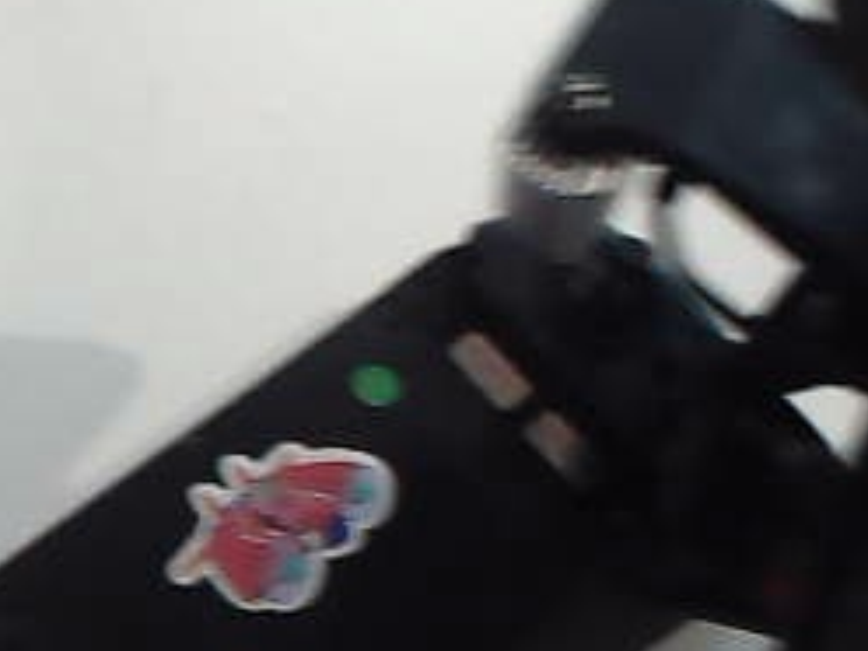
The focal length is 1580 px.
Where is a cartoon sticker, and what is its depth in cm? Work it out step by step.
Position in the image: (281, 512)
Edge pixels: (187, 495), (358, 547)
Apparent span = sqrt((358 - 187)^2 + (547 - 495)^2) = 179 px
Actual span: about 3.8 cm
Depth = focal length * actual span / apparent span = 1580 * 3.8 / 179 = 33.5 cm
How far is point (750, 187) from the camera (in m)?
0.276
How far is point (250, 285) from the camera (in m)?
0.397
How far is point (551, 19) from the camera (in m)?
0.469
